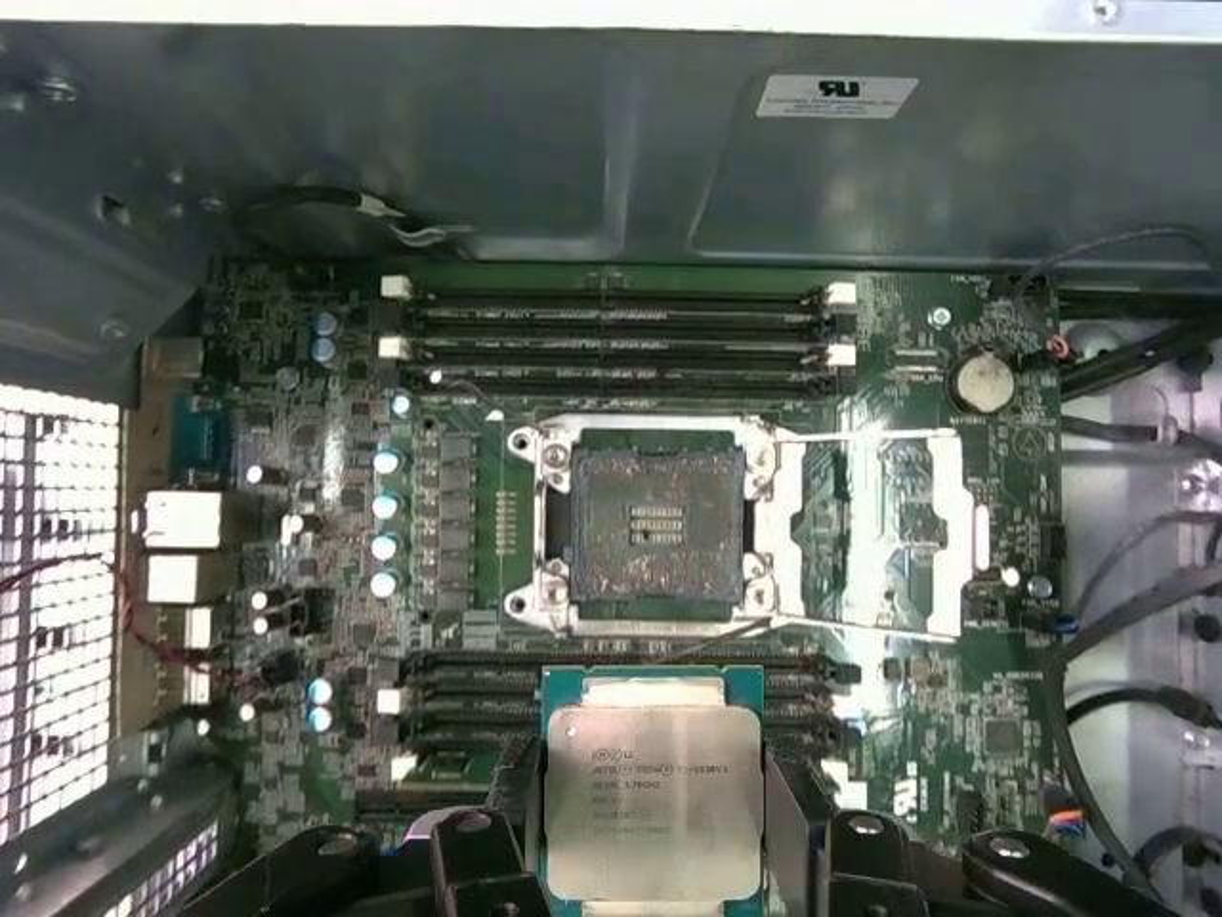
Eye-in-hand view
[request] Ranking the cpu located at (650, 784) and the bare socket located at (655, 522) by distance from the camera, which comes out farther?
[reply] bare socket
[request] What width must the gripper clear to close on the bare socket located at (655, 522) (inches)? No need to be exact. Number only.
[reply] 3
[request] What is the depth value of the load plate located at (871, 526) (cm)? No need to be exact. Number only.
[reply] 27
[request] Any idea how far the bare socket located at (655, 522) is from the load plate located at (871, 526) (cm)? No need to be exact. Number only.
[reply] 8
